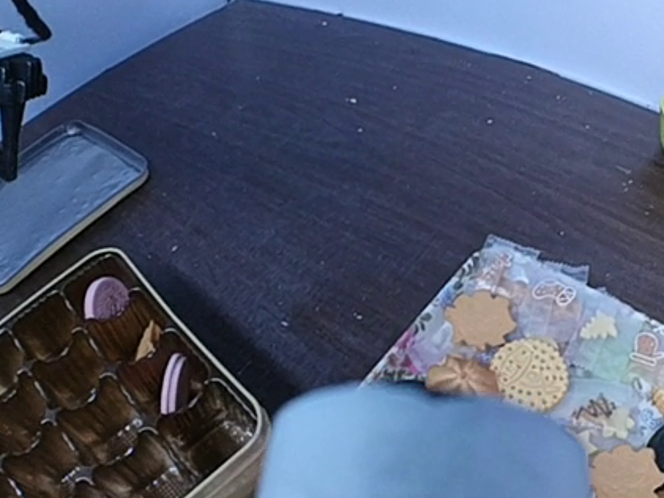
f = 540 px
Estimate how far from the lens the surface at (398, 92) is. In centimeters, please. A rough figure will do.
Somewhere near 53cm.

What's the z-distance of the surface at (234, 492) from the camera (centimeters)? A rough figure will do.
Around 24cm.

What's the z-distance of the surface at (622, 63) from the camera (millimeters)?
The depth is 500mm.

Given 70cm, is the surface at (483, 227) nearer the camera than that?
Yep

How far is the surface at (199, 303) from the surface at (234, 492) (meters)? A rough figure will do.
I get 0.16m.

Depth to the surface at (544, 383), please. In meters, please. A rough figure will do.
I'd say 0.28m.

